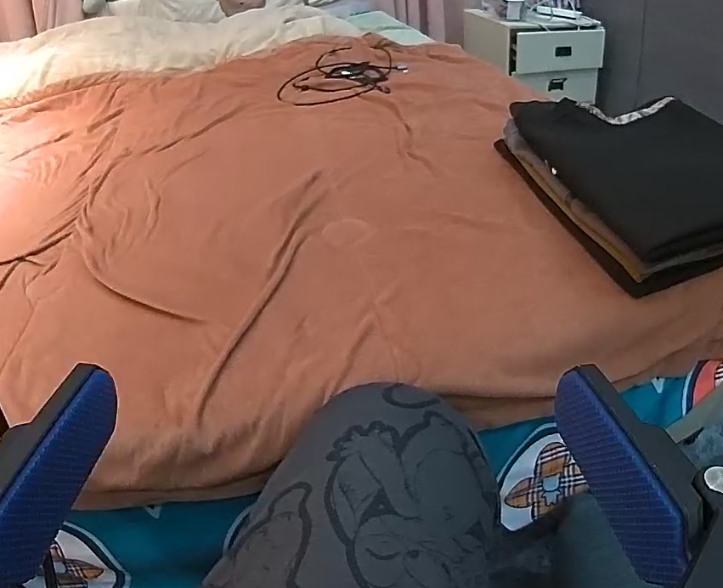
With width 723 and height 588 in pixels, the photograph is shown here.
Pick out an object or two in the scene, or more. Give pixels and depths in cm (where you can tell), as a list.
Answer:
- white nightstand (539, 54): 164.6 cm
- tangled black cable (343, 76)

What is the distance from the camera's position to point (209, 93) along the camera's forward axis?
3.298ft

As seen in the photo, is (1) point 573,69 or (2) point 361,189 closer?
(2) point 361,189

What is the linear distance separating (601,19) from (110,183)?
1.684 metres

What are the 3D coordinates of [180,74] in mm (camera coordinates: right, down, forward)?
(-424, -506, 1121)

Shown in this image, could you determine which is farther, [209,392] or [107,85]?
[107,85]

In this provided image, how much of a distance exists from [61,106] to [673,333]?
3.980ft

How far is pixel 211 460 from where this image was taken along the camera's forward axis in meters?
0.336

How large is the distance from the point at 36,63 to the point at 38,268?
86.4 centimetres

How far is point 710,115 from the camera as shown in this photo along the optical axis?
1.294 metres

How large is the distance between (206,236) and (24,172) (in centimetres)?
51.4

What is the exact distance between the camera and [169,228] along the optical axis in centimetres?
57.7

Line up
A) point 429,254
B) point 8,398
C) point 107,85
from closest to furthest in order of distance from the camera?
point 8,398 → point 429,254 → point 107,85

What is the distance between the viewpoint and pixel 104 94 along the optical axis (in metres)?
1.030

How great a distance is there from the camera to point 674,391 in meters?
0.543

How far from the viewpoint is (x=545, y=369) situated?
0.420 metres

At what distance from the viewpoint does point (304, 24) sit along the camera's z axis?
50.78 inches

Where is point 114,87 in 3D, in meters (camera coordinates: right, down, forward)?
(-0.561, -0.453, 1.050)
